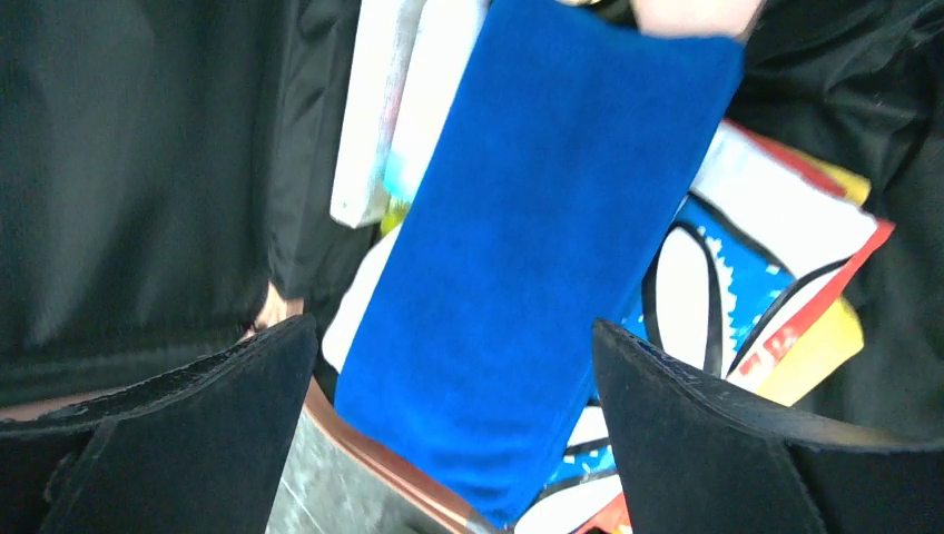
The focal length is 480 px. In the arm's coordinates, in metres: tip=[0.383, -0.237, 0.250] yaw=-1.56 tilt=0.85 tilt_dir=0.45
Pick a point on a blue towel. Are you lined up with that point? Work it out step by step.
Blue towel: at (588, 110)
Where the gripper would land if lowered straight down: (564, 273)
Error right in the picture ≈ 0.010 m
Error up in the picture ≈ 0.086 m
Picture right, in the arm's axes = (cos(yaw), sin(yaw)) = (cos(-1.56), sin(-1.56)) = (0.011, -1.000)
Picture up, in the arm's axes = (-sin(yaw), cos(yaw)) = (1.000, 0.011)
Move = error right × picture right + error up × picture up = 0.010 × (0.011, -1.000) + 0.086 × (1.000, 0.011) = (0.086, -0.009) m
Goal = tip + move = (0.383, -0.237) + (0.086, -0.009) = (0.469, -0.246) m
Length of the move = √(0.086² + (-0.009)²) = 0.086 m
Lined up (within 0.02 m)? 0.086 ≥ 0.02, so no
